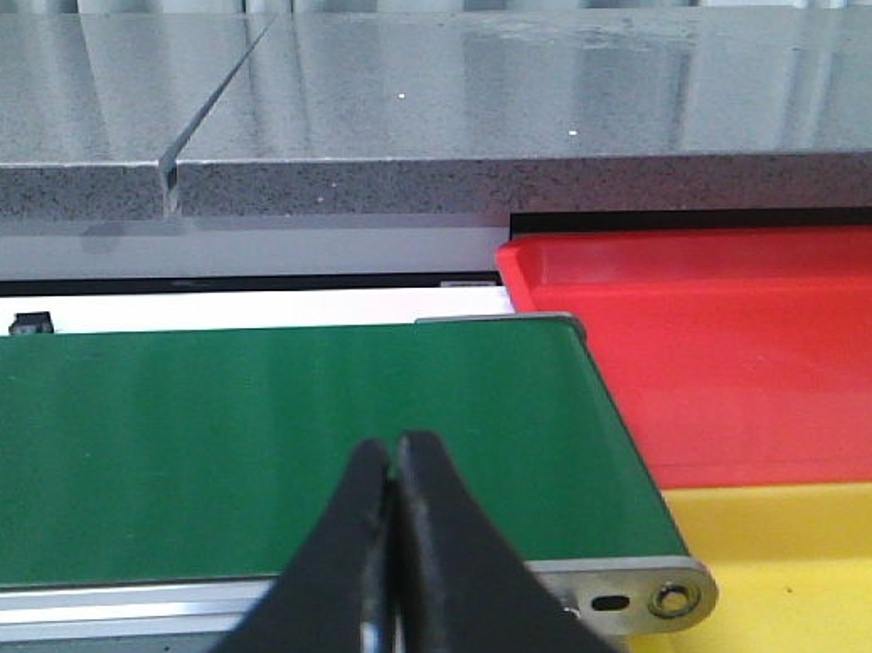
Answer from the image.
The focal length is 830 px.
the green belt located at [192, 436] lateral side vs the fingertips:
left
left/right shift for the red tray located at [746, 347]:
right: 20.6 cm
sideways and up-down TCP shift to the yellow tray located at [813, 588]:
right: 16.3 cm, down: 15.9 cm
forward gap from the gripper tips along the gripper's axis to the green belt located at [192, 436]:
17.2 cm
